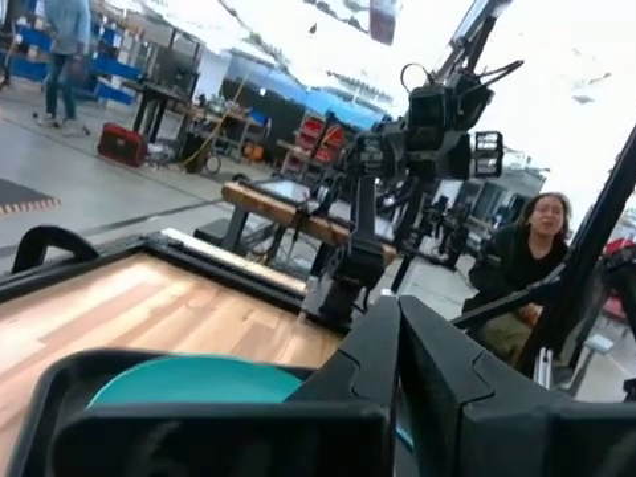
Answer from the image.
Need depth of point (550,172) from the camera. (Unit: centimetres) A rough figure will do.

431 cm.

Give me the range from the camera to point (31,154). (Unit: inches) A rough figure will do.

164 in.

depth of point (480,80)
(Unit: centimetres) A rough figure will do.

56 cm.

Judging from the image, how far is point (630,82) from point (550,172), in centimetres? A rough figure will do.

117 cm.

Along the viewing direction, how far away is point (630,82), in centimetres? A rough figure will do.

403 cm.

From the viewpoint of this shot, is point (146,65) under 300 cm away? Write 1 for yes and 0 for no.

0

